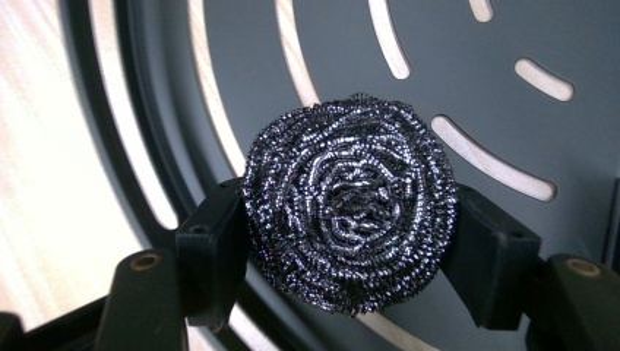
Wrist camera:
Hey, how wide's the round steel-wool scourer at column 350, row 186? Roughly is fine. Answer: Close to 5 cm.
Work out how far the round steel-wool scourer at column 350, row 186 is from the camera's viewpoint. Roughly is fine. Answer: 7 cm, roughly.
